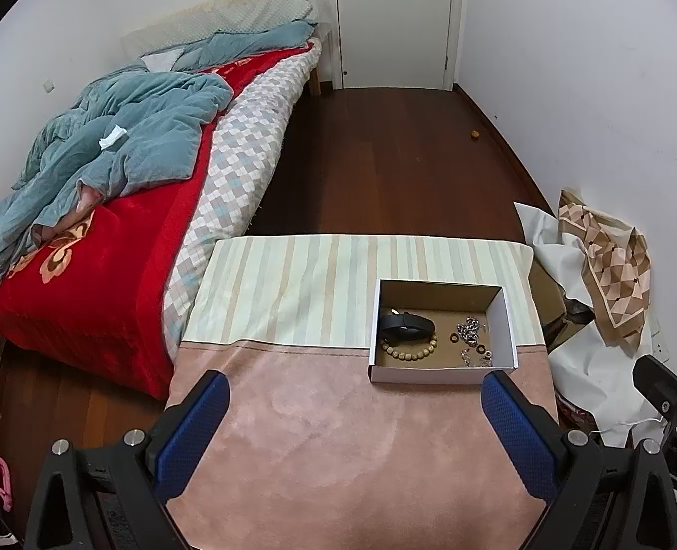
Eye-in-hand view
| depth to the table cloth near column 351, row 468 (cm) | 32.5 |
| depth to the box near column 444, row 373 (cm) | 33.8 |
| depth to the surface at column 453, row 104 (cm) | 184.9 |
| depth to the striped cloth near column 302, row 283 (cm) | 47.9 |
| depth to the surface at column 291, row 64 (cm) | 119.1 |
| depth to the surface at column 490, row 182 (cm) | 130.9 |
